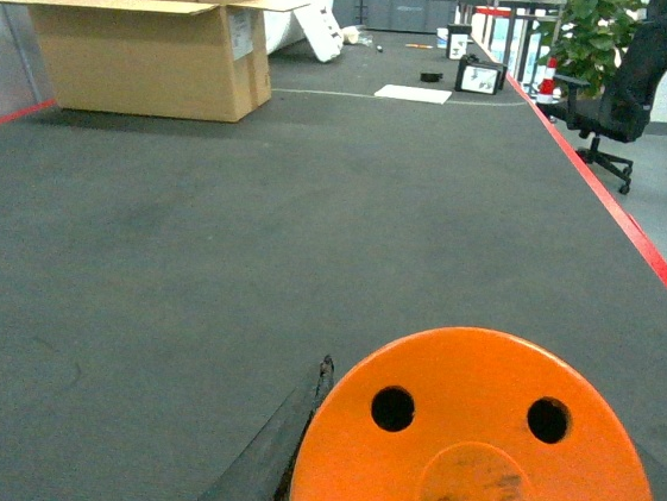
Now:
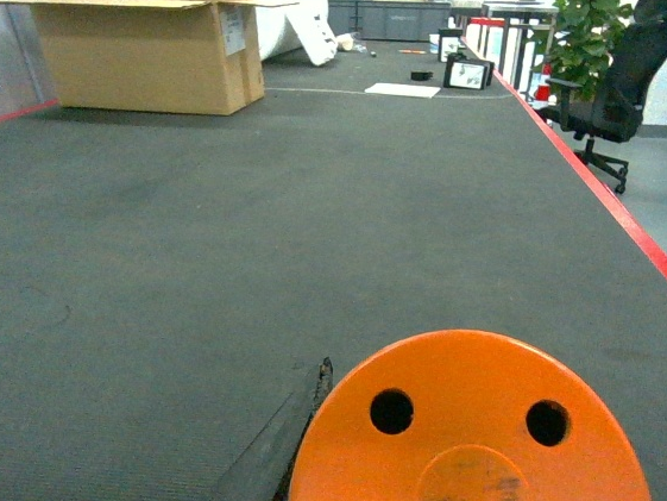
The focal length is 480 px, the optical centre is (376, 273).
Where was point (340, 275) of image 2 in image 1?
[364, 326]
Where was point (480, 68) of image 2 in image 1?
[493, 72]
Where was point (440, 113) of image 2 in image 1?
[453, 123]
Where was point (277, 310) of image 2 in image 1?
[301, 370]
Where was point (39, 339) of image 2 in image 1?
[49, 407]
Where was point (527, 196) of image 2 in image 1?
[550, 228]
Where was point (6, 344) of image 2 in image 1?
[14, 413]
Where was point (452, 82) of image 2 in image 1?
[464, 86]
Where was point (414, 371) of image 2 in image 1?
moved
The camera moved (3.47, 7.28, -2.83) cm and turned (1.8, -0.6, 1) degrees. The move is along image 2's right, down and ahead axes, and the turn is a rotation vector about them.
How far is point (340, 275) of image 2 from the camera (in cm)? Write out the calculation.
Match in image 1: (364, 326)
Lens distortion: small
Corrected for the turn = (364, 326) rotated by (-1.8, 0.6, -1) degrees = (370, 341)
Disparity in y = 341 − 275 = 66 px
Pixels from centre = 341 − 273 = 68 px
Depth = (focal length × move down − pixels from centre × move ahead) / disparity = (480 × 7.28 − 68 × (-2.83)) / 66 = (3494.4 − (-192.44)) / 66 = 3686.84 / 66 = 55.9 cm
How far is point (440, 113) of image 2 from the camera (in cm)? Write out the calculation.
Match in image 1: (453, 123)
Lens distortion: small
Corrected for the turn = (453, 123) rotated by (-1.8, 0.6, -1) degrees = (455, 138)
Disparity in y = 138 − 113 = 25 px
Pixels from centre = 138 − 273 = -135 px
Depth = (focal length × move down − pixels from centre × move ahead) / disparity = (480 × 7.28 − (-135) × (-2.83)) / 25 = (3494.4 − 382.05) / 25 = 3112.35 / 25 = 124.5 cm
